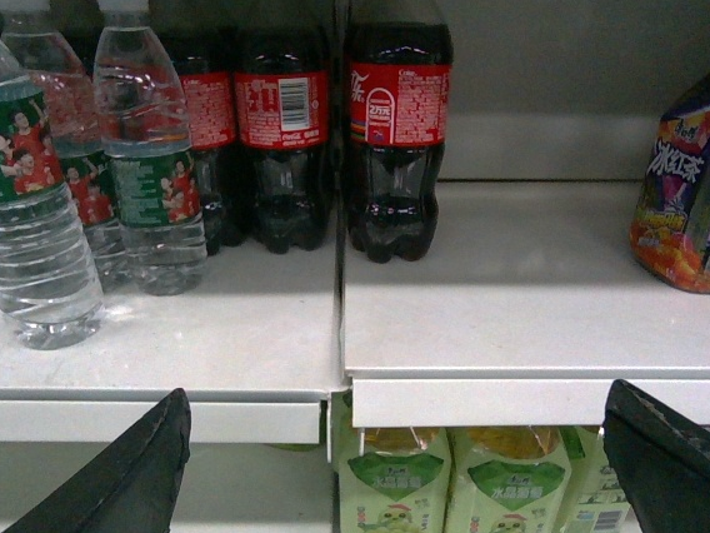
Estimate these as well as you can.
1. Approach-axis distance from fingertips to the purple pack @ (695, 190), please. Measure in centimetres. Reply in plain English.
Moving straight along its axis, the tool tip reaches the level of the purple pack @ (695, 190) after 27.9 cm.
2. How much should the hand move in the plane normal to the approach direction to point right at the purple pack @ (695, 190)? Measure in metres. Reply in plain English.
Aligning the claw with the purple pack @ (695, 190) in the tool frame takes 0.241 m right and 0.049 m down.
